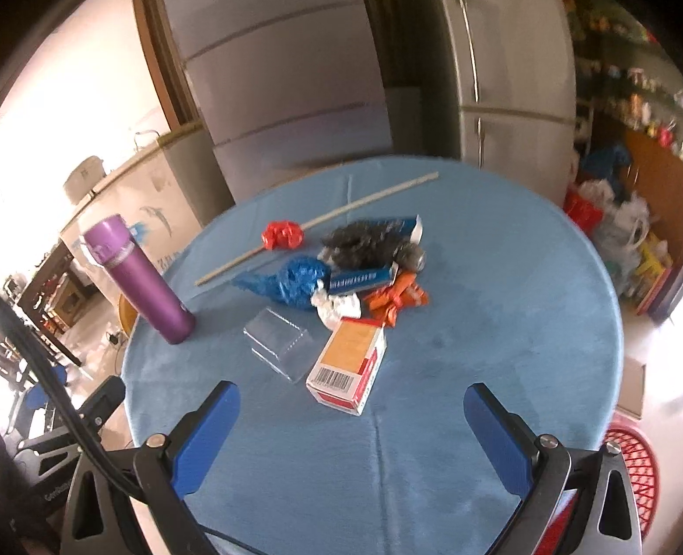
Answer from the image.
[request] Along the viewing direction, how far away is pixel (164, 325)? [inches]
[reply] about 12.9 inches
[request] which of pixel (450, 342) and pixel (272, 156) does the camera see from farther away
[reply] pixel (272, 156)
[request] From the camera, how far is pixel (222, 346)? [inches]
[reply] about 13.7 inches
